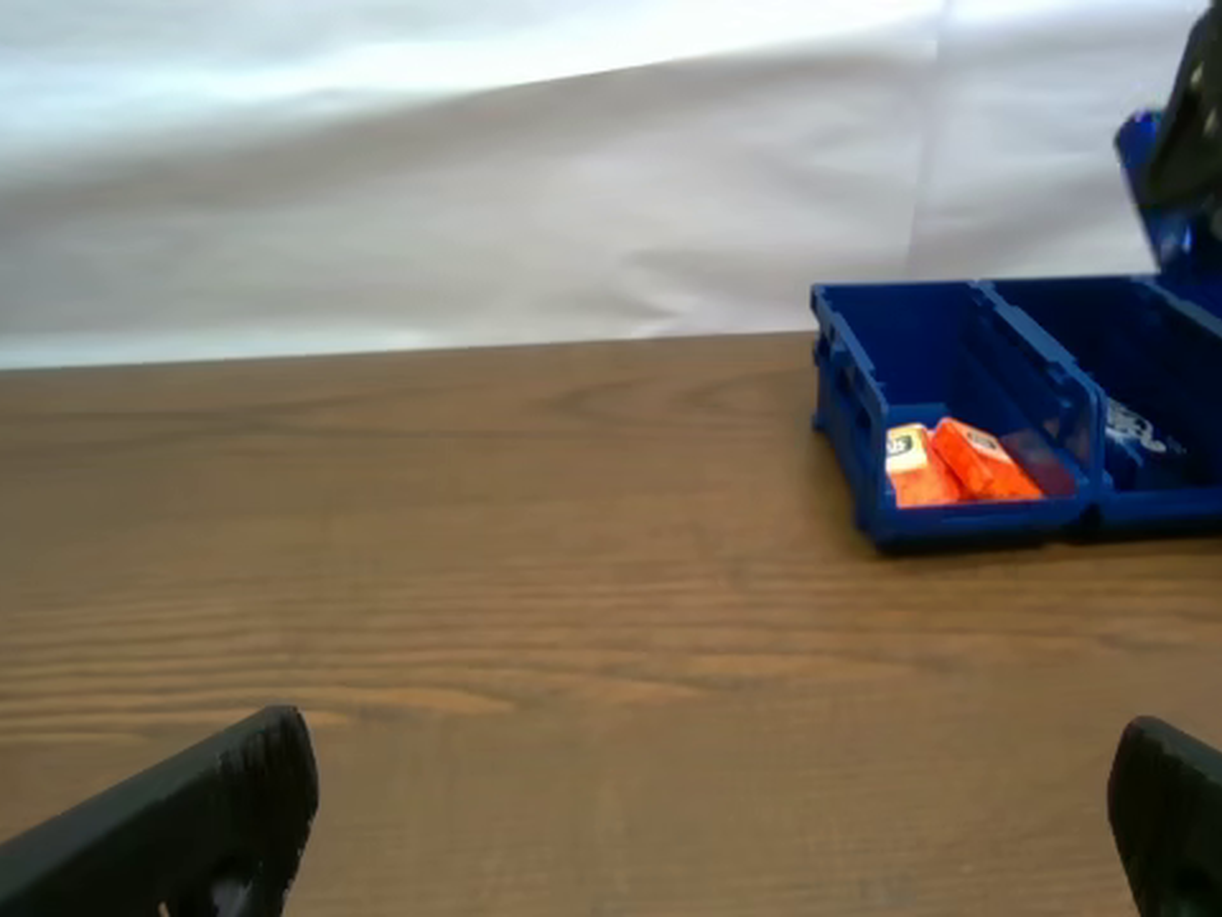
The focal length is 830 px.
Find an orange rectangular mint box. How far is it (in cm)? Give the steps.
Pixel: (994, 480)
Edges: (941, 422), (1009, 499)
Size in pixels = √((1009 − 941)² + (499 − 422)²) = 103 px
Actual size ≈ 4.9 cm
Distance = focal length × actual size / size in pixels = 830 × 4.9 / 103 = 39.5 cm
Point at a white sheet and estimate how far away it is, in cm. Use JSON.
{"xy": [268, 177], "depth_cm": 53.0}
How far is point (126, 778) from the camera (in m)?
0.292
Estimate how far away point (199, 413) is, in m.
0.525
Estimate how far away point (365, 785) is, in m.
0.288
